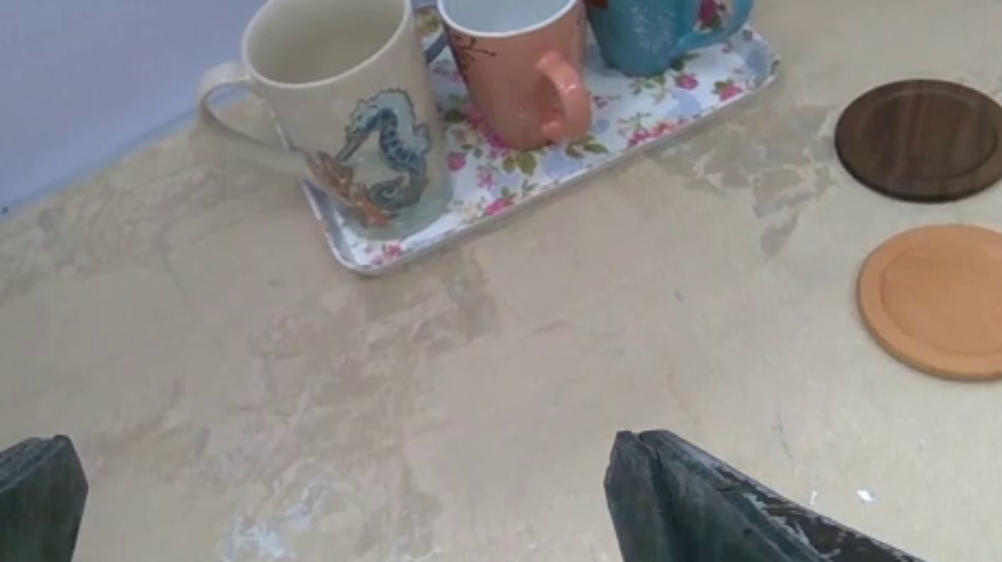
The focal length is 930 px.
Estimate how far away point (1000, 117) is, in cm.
50.3
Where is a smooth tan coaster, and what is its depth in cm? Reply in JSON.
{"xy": [964, 304], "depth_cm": 44.5}
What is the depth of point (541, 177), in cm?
56.5
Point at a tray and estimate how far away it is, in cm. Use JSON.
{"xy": [647, 106], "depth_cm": 57.9}
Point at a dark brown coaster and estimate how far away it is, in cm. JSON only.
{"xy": [925, 136], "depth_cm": 50.8}
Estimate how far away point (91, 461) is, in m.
0.531
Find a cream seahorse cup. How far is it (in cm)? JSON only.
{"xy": [380, 138], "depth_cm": 49.3}
